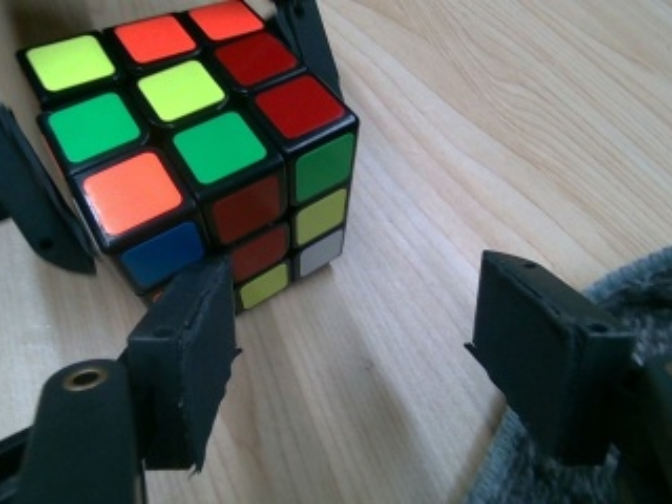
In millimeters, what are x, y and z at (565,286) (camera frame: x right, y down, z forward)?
(39, 6, 80)

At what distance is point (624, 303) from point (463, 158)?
0.260ft

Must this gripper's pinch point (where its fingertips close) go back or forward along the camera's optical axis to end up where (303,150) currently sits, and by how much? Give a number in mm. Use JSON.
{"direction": "back", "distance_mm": 33}

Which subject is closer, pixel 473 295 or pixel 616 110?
pixel 473 295

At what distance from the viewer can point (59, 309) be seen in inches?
4.93

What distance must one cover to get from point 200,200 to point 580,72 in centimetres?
21.1

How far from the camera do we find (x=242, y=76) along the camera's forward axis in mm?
85

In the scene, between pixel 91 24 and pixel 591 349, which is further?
pixel 91 24

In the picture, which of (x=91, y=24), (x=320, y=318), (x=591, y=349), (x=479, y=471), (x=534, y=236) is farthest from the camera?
(x=91, y=24)

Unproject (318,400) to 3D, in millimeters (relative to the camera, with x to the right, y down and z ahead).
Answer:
(-5, 40, 123)

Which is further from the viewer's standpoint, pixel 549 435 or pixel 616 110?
pixel 616 110

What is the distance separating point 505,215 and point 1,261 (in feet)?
0.537

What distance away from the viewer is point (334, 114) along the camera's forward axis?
0.273ft

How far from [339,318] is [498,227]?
6.8cm

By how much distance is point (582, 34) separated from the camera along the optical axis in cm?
23.2

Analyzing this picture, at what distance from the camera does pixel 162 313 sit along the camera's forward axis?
0.068 m

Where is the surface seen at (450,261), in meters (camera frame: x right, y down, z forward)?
(0.037, 0.003, 0.152)

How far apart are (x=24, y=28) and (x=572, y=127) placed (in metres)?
0.231

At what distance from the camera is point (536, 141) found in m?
0.188

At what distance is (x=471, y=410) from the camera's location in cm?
12.8

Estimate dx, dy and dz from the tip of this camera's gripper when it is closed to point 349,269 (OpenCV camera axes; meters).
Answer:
(0.000, -0.001, 0.032)

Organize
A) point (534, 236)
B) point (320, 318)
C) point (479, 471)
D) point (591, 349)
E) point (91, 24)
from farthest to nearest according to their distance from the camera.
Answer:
point (91, 24), point (534, 236), point (320, 318), point (479, 471), point (591, 349)

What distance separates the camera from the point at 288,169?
0.080m

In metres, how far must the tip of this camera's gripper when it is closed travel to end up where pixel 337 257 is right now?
0.027

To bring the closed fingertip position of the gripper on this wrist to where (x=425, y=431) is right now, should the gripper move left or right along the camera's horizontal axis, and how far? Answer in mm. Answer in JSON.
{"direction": "right", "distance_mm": 20}

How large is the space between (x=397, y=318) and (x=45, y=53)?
10.8 cm

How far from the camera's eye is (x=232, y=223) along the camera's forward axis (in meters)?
0.081
